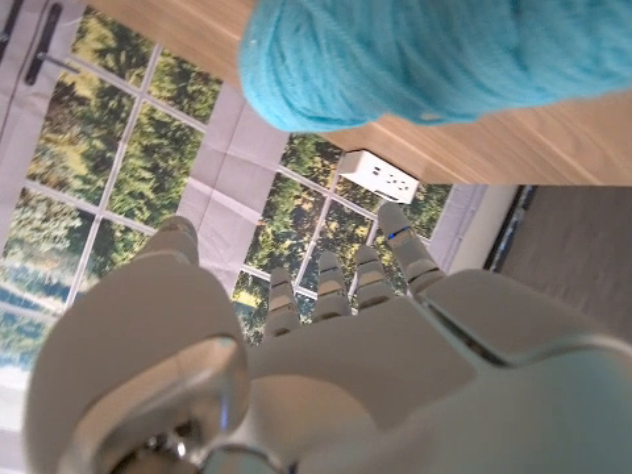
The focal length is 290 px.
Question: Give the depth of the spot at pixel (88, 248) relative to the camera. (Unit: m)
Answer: Around 0.457 metres.

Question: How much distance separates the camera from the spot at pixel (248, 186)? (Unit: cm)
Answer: Around 56.5 centimetres.

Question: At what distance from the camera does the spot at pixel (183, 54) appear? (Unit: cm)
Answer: Around 46.7 centimetres.

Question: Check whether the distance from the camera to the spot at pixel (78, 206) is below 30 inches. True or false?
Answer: True.

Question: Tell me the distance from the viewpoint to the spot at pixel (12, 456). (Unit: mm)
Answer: Around 439 millimetres.

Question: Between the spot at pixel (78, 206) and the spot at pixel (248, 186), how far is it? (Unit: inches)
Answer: Around 11.7 inches.

